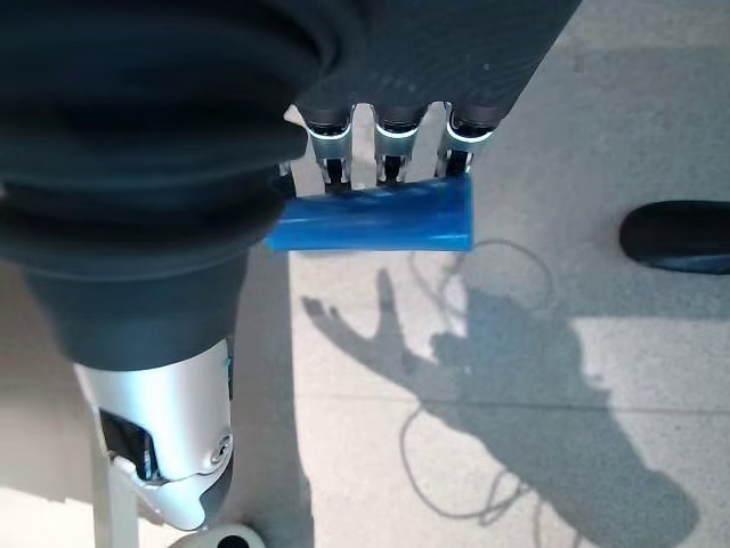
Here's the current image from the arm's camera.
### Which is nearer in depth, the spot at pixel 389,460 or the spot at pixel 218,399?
spot at pixel 218,399

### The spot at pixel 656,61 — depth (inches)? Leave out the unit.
15.2

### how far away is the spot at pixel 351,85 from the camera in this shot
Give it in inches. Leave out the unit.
3.6

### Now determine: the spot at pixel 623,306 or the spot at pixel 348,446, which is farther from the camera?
spot at pixel 348,446

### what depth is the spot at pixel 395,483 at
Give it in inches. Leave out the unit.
17.4

